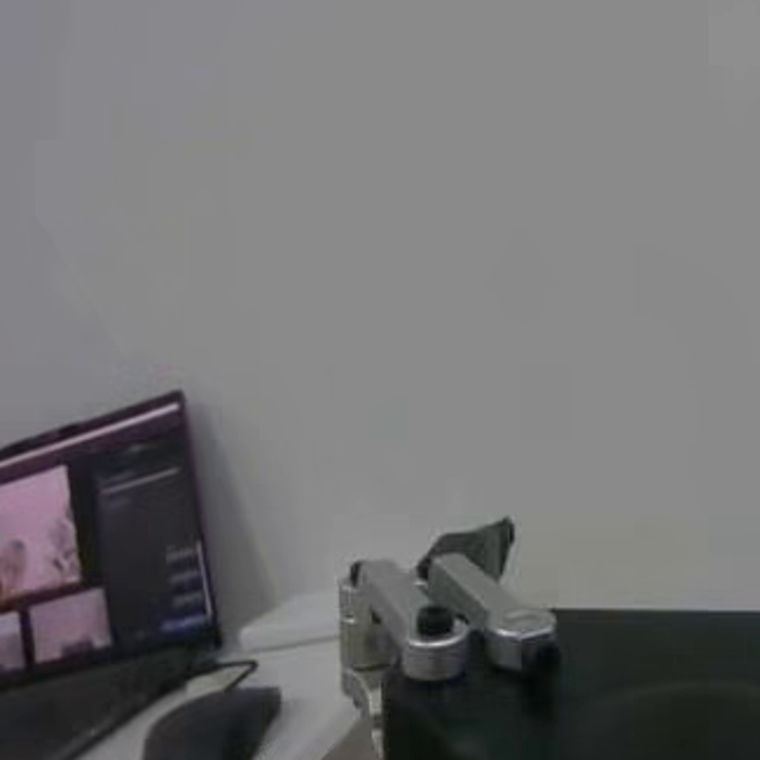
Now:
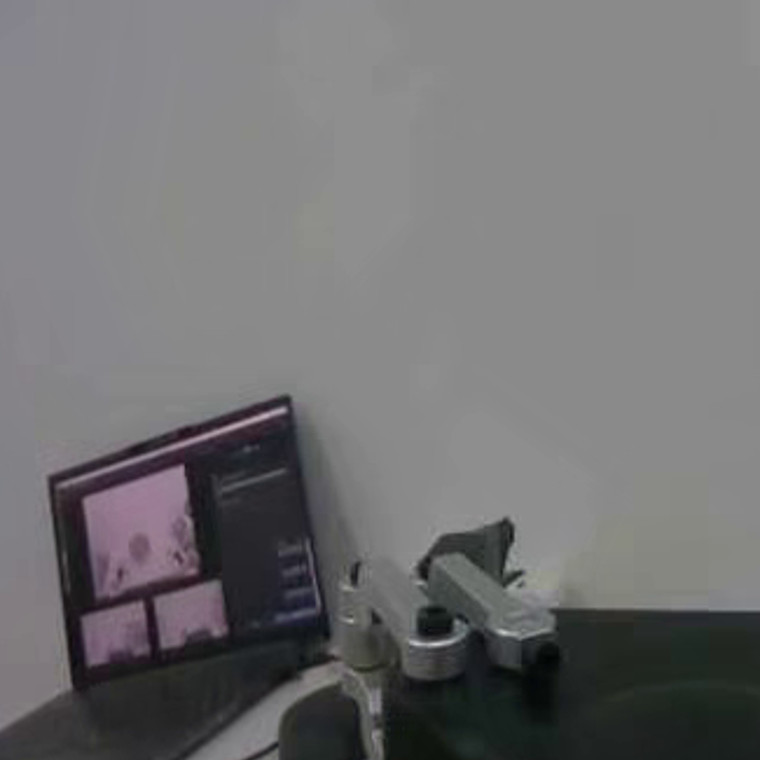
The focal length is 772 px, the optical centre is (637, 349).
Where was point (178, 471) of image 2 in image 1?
[59, 472]
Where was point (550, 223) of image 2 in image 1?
[456, 217]
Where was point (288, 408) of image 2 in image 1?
[181, 404]
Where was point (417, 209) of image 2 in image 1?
[319, 200]
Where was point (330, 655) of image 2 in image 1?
[219, 664]
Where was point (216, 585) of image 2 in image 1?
[98, 593]
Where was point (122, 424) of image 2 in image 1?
out of view
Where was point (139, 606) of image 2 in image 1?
[12, 618]
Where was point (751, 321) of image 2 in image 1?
[657, 319]
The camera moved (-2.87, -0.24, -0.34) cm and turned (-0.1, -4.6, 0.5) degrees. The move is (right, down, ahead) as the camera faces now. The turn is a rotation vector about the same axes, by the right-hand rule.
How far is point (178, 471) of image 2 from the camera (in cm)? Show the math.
In image 1: (59, 472)
Lens distortion: too large to triangulate
Estimated depth ≈ 82.0 cm
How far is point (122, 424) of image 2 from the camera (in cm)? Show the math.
In image 1: out of view, so can't triangulate
Estimated depth ≈ 87.3 cm
